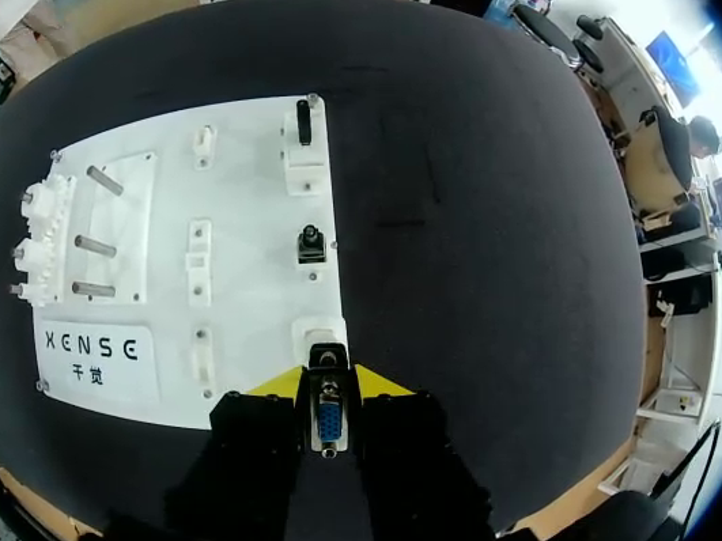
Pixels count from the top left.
Camera distance of the spot at pixel [535, 233]?
[1] 38.4 centimeters [2] 23.5 centimeters
2
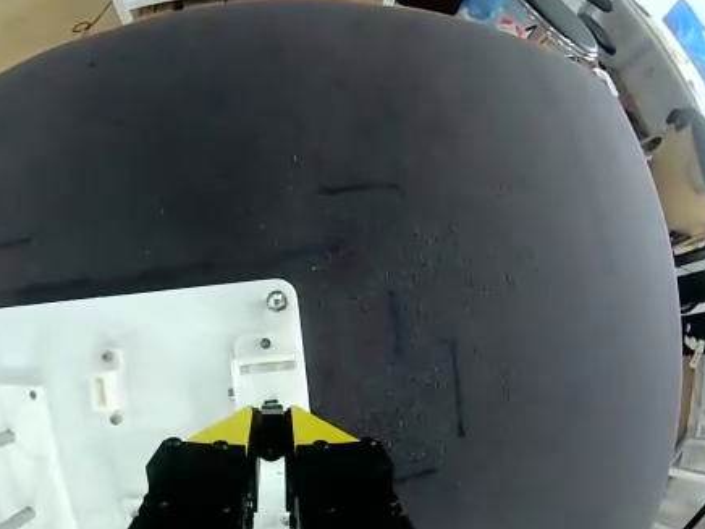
Camera distance of the spot at pixel [191, 80]?
[1] 50.2 centimeters [2] 25.0 centimeters [3] 35.4 centimeters [4] 17.7 centimeters
4
